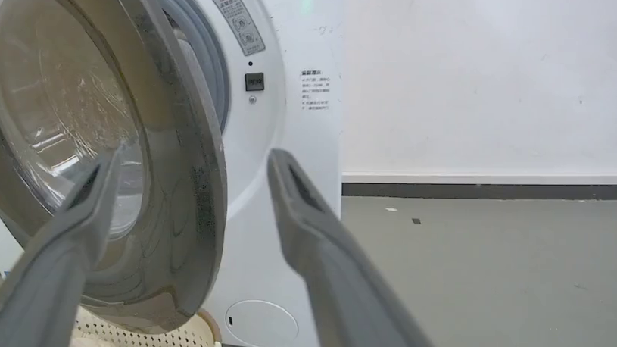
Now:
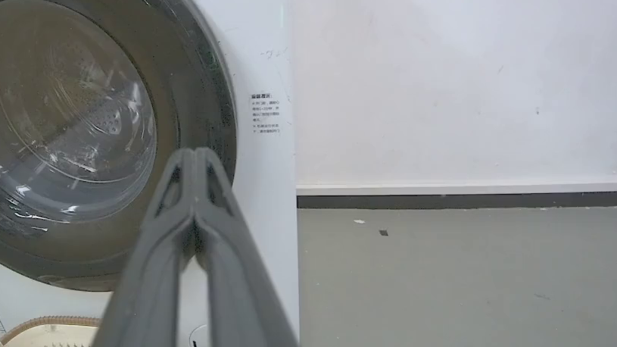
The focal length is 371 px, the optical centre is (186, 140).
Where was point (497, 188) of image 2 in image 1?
[535, 178]
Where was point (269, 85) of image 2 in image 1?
[320, 61]
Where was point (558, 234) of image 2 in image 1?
[597, 226]
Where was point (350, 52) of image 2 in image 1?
[388, 37]
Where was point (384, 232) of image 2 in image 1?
[416, 220]
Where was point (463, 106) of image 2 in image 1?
[503, 94]
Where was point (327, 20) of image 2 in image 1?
[365, 3]
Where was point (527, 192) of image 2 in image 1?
[566, 183]
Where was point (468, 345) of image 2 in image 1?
[504, 332]
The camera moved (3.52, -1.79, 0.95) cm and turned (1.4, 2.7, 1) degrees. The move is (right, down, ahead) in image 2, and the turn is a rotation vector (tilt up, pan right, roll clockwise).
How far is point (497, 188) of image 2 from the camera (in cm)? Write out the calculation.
Same point in image 1: (535, 178)
Lens distortion: too large to triangulate
Depth by eye ≈ 89.5 cm
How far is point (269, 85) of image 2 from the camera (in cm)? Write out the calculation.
Same point in image 1: (320, 61)
Lens distortion: small
Without the rotation = (320, 61) rotated by (-1.4, -2.7, -1) degrees = (299, 69)
Shift in x = 299 - 269 = 30 px
Pixels from centre = 299 - 186 = 113 px
Depth = (focal length · move right - pixels from centre · move ahead) / shift = (371 · 3.52 - 113 · 0.95) / 30 = (1305.92 - 107.35) / 30 = 1198.57 / 30 = 40.0 cm
